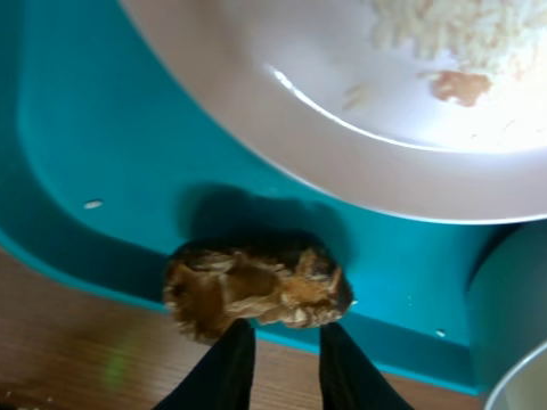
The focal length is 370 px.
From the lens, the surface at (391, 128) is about 4.1 inches away.
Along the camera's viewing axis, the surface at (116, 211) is 5.1 inches out.
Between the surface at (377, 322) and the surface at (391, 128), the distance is 3.5 inches.
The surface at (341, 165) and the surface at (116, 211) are 3.1 inches apart.
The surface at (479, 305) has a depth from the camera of 5.0 inches.
